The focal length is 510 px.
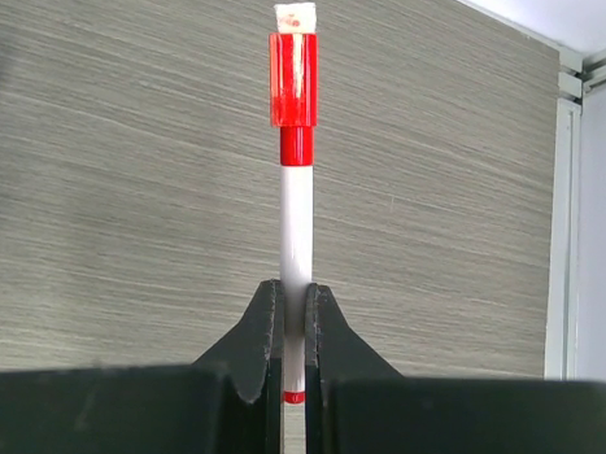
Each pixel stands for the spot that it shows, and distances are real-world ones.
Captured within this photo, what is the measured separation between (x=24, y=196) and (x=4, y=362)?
95 mm

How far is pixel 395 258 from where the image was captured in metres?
0.396

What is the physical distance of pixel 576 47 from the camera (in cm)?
53.0

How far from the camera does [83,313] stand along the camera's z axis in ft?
0.990

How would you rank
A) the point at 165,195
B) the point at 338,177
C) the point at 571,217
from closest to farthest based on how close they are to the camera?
the point at 165,195
the point at 338,177
the point at 571,217

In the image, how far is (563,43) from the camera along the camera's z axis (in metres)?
0.523

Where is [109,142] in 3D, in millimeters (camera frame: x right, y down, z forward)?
(-122, -53, 321)

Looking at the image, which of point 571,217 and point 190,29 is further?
point 571,217

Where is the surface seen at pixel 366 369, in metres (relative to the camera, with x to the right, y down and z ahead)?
(0.011, 0.024, 0.084)

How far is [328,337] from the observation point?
0.099 metres

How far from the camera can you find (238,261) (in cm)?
34.5

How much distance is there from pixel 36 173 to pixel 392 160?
0.832 feet

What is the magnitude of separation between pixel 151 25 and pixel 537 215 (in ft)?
1.197

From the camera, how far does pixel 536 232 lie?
46.3cm

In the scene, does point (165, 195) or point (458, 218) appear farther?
point (458, 218)

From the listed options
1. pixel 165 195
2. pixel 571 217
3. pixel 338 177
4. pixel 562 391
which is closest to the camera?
pixel 562 391

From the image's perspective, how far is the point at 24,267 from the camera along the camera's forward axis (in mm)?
292

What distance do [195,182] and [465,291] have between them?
0.237m

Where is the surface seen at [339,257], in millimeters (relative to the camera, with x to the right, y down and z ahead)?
(27, 23, 376)

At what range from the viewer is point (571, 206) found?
0.517m

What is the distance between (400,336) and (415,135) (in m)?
0.164

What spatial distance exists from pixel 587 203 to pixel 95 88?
49.2 centimetres

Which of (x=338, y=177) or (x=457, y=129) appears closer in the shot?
(x=338, y=177)
